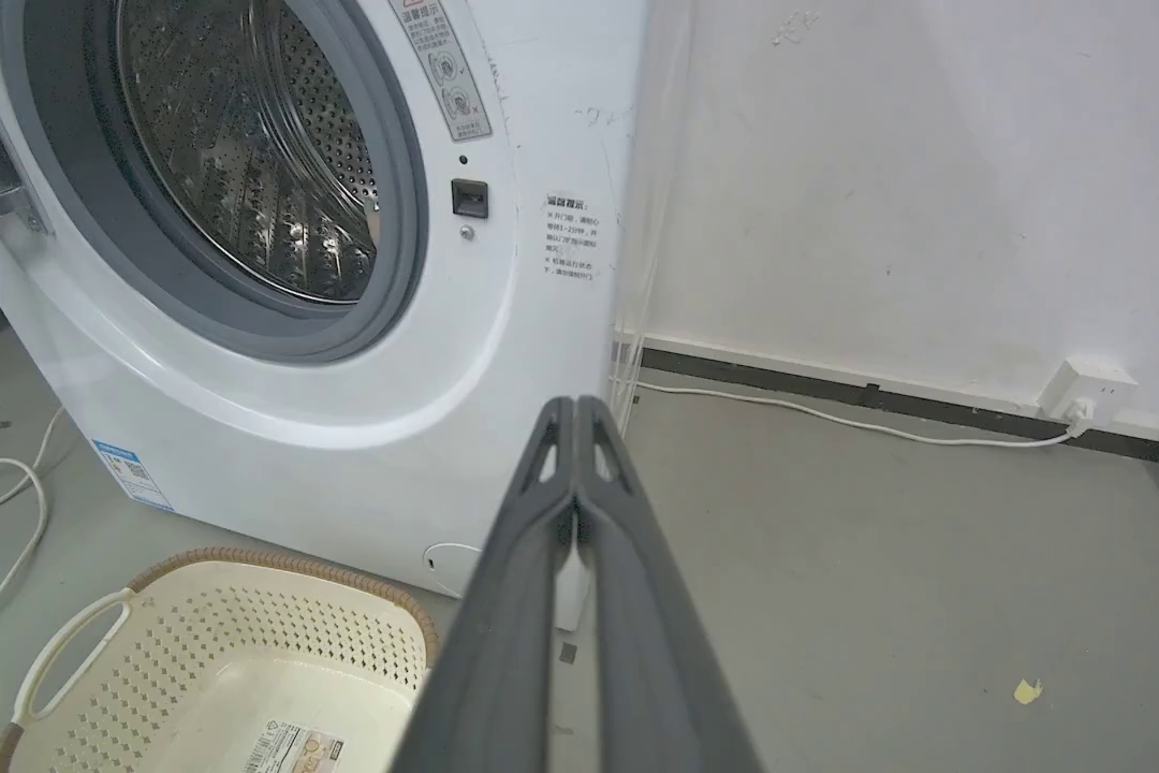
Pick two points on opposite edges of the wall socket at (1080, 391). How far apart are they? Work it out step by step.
Actual size ≈ 11.0 cm
Edges: (1049, 384), (1126, 403)
Size in the image = √((1126 - 1049)² + (403 - 384)²) = 79 px
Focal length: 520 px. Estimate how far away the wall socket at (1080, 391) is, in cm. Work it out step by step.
Distance from the camera = focal length × actual size / size in the image = 520 × 11.0 / 79 = 72.4 cm
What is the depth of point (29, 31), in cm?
33.7
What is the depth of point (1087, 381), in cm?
75.2
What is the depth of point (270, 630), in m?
0.54
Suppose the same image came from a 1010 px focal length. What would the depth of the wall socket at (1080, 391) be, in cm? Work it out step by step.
Distance from the camera = focal length × actual size / size in the image = 1010 × 11.0 / 79 = 140.6 cm
